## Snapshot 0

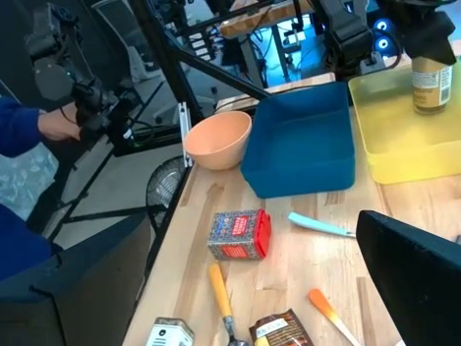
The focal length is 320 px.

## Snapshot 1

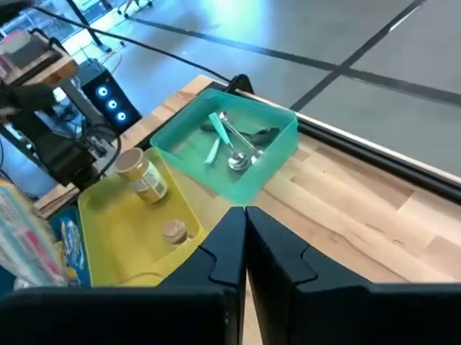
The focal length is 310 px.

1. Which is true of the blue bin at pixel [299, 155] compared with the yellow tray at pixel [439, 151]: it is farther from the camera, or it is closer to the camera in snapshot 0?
farther
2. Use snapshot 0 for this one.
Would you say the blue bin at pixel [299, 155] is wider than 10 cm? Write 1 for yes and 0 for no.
1
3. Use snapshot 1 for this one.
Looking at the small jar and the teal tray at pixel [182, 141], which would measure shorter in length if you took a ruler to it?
small jar
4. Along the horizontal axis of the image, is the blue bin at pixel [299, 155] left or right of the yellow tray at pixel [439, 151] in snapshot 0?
left
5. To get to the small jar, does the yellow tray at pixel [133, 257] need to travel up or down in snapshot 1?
up
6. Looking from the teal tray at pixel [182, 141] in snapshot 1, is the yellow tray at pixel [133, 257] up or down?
down
